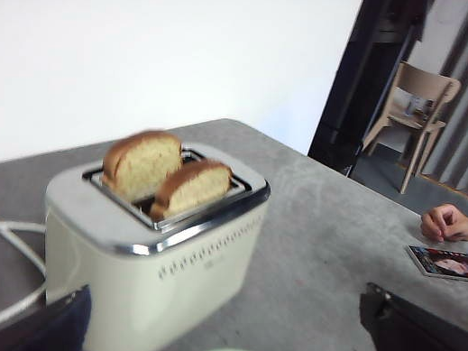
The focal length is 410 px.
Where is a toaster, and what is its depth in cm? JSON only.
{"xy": [158, 269], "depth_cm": 38.0}
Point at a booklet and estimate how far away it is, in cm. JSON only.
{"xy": [454, 263], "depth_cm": 78.5}
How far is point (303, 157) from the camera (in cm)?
108.9
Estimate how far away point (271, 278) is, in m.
0.650
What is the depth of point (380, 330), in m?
0.120
